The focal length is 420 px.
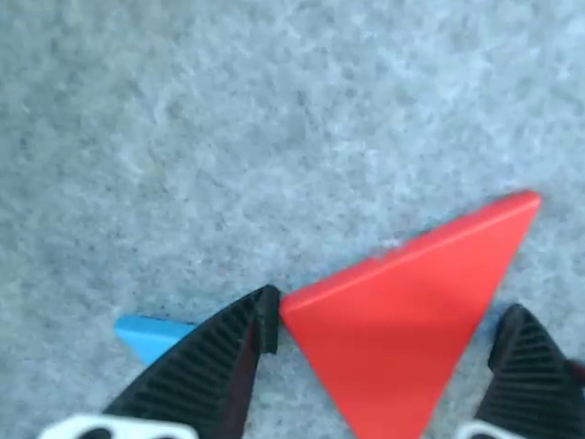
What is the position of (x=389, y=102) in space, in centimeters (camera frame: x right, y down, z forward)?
(2.2, -2.7, 9.5)

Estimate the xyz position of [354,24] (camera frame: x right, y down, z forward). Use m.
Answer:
(0.013, -0.042, 0.091)

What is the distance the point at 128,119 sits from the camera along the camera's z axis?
10.4cm

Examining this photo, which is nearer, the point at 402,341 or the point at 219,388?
the point at 219,388

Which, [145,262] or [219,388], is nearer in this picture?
[219,388]

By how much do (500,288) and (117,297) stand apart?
105 millimetres

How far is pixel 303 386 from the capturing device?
125mm

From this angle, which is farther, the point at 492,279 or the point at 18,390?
the point at 18,390

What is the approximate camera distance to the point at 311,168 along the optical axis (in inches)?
4.03

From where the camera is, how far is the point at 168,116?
0.336ft

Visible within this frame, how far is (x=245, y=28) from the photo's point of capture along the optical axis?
0.307 feet

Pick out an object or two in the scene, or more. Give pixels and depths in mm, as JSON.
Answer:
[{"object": "red triangle", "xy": [405, 322], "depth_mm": 103}]

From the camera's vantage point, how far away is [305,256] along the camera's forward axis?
0.364 ft

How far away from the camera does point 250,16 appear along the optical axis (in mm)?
93

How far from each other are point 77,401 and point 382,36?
0.143m

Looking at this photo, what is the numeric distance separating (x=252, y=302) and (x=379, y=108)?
57 millimetres

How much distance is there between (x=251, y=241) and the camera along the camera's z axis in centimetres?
11.1

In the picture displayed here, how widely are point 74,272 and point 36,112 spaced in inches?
1.76
